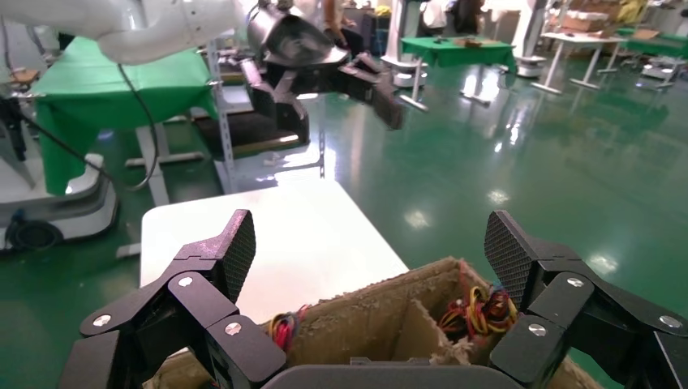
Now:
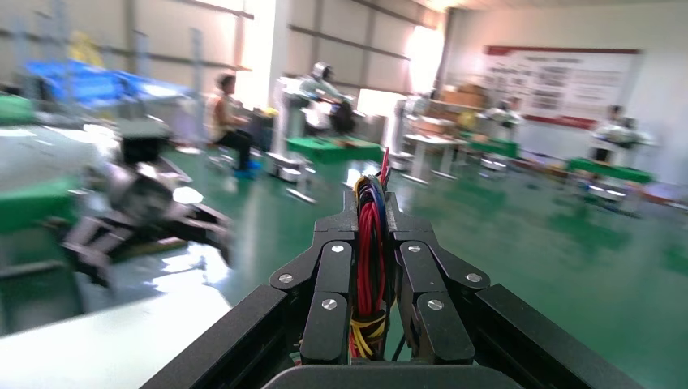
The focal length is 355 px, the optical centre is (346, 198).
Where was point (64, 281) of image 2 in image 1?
[207, 169]
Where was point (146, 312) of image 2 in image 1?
[278, 197]
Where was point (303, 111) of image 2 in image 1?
[420, 7]
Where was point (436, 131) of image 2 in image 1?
[581, 29]
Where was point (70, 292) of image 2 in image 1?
[213, 178]
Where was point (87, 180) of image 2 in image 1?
[219, 75]
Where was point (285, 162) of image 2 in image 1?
[398, 66]
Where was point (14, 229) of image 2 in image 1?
[168, 117]
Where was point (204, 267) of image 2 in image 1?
[321, 164]
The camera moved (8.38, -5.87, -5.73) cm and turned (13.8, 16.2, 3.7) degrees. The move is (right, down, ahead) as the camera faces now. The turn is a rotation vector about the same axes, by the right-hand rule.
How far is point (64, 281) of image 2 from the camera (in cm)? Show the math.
Same point in image 1: (207, 169)
Lens distortion: small
Corrected for the turn = (207, 169) rotated by (-13.8, -16.2, -3.7) degrees = (70, 273)
Parallax in y = 273 − 281 = -8 px, too small to triangulate
Depth by eye ≈ 213.7 cm
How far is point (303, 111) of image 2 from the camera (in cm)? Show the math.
Same point in image 1: (420, 7)
Lens distortion: small
Corrected for the turn = (420, 7) rotated by (-13.8, -16.2, -3.7) degrees = (308, 108)
Parallax in x = 308 − 303 = 5 px, too small to triangulate
Depth by eye ≈ 473.1 cm
